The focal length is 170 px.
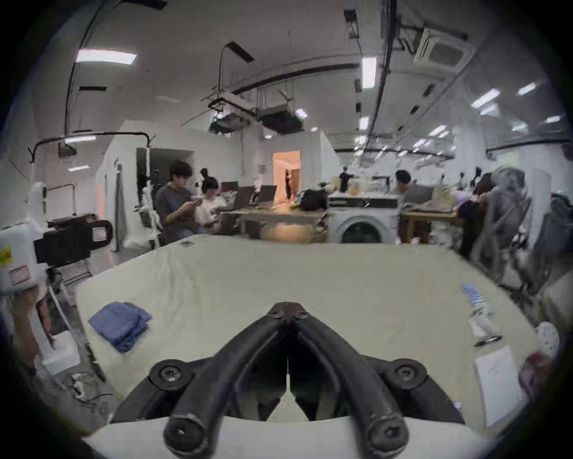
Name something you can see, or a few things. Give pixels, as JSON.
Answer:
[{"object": "green-sheeted bed", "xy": [309, 274]}, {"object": "pen", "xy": [486, 340]}, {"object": "blue shirt", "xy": [121, 323]}]

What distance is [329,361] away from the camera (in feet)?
0.169
